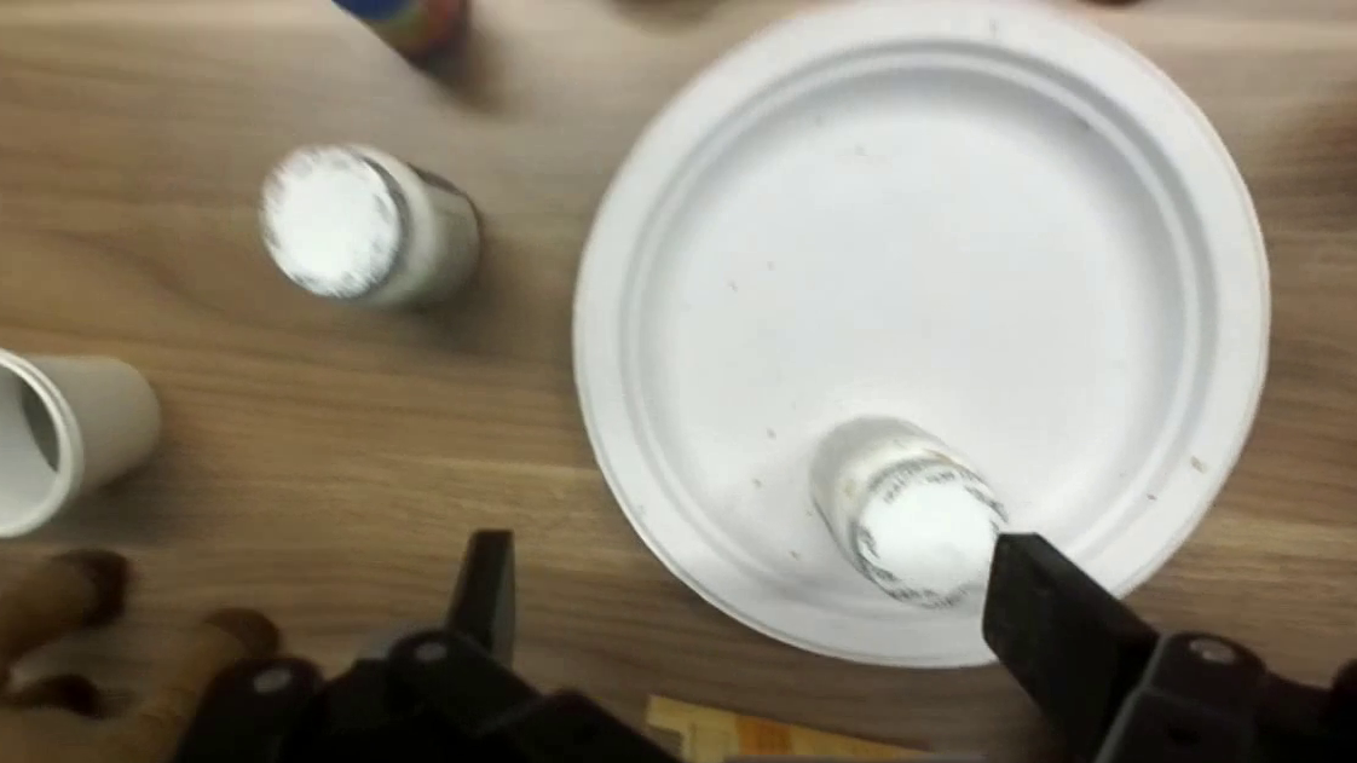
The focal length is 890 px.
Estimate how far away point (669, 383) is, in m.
0.323
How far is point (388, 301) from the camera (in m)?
0.272
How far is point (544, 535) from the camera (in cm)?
34.4
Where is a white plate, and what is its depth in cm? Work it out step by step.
Location: (929, 231)
Endpoints: (575, 333), (1268, 333)
Apparent size = 1268 − 575 = 693 px
True size ≈ 22.0 cm
Depth = focal length × true size ÷ apparent size = 890 × 22.0 ÷ 693 = 28.3 cm
